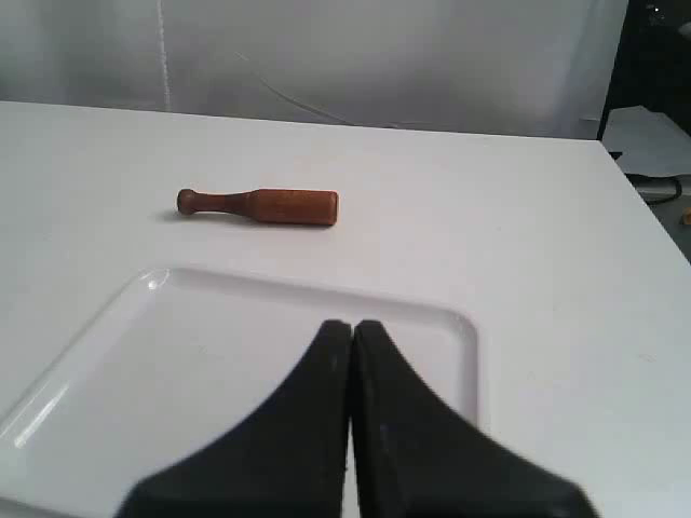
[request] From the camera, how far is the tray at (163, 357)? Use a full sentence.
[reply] Measured from the camera, the tray at (163, 357) is 13.9 inches away.
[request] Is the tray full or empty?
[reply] Empty
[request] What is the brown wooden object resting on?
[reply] The white table
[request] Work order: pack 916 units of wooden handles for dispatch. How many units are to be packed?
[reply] The work order calls for 916 units.
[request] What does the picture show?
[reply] A black gripper reaches over a white tray on a white table, with a brown wooden pestle-like object lying behind the tray.
